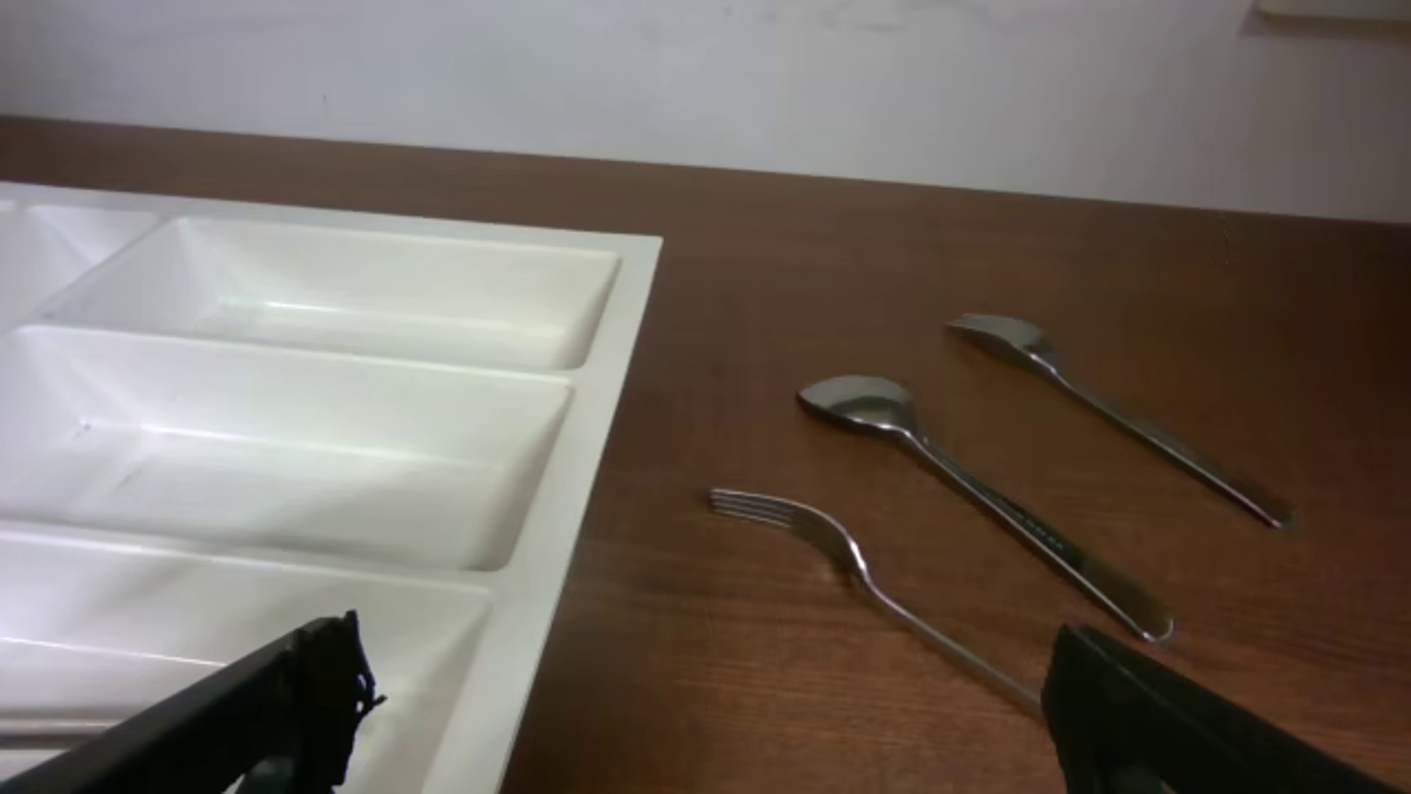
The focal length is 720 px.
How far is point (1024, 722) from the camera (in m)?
0.24
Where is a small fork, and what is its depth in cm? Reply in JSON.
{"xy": [810, 526], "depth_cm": 30.4}
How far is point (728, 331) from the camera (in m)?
0.41
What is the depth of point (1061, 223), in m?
0.54
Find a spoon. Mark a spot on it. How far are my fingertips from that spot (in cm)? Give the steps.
Where the fingertips would meet: pixel (697, 657), depth ≈ 9.5 cm
Spoon: pixel (865, 404), depth ≈ 35.1 cm
Forward = object depth − fingertip depth = 35.1 − 9.5 = 25.6 cm
Right of the fingertips ≈ 8.2 cm
Down from the fingertips ≈ -3.0 cm
Total distance = √(forward² + right² + down²) = √(25.6² + 8.2² + (-3.0)²) = 27.0 cm
